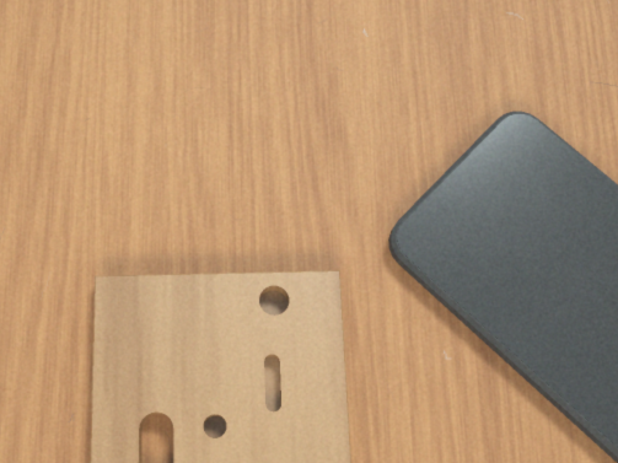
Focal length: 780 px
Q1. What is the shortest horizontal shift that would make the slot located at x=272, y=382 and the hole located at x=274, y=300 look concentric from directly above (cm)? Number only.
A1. 3

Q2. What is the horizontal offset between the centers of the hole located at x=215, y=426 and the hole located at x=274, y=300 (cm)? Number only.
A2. 5

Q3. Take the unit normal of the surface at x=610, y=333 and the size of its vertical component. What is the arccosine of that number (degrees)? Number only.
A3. 0

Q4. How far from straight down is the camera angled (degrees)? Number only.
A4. 18

